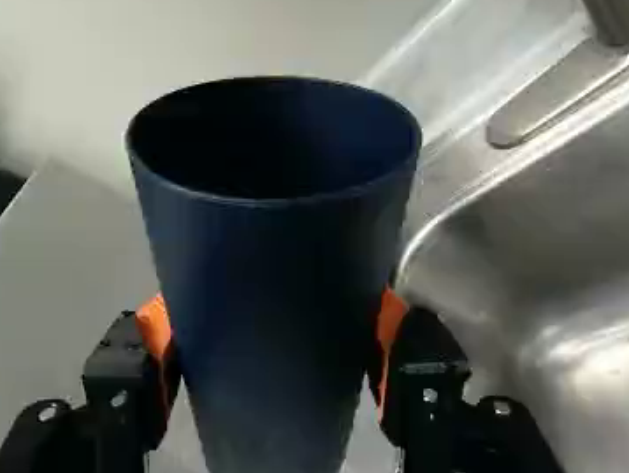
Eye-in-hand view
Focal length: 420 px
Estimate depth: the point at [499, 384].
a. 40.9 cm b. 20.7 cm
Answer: a. 40.9 cm
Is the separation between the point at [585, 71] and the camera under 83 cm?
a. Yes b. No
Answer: a. Yes
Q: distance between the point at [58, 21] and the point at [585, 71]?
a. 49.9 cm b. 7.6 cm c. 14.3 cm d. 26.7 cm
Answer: a. 49.9 cm
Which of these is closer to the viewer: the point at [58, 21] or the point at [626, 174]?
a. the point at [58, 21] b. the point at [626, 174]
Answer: b. the point at [626, 174]
